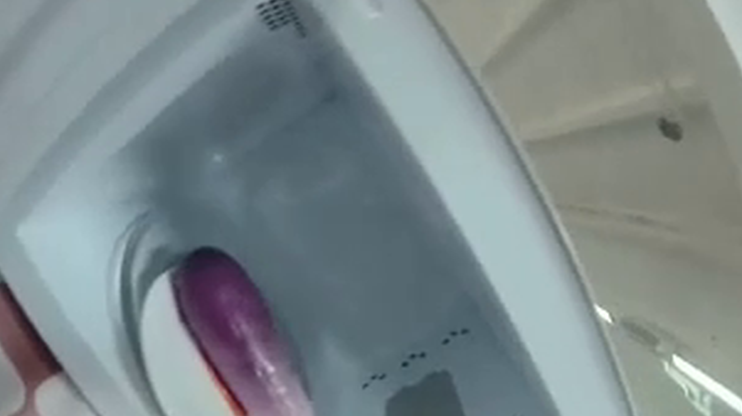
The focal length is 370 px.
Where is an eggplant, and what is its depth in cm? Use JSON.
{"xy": [228, 316], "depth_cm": 20.6}
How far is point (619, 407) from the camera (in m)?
0.143
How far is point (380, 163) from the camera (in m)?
0.371
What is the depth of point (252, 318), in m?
0.213
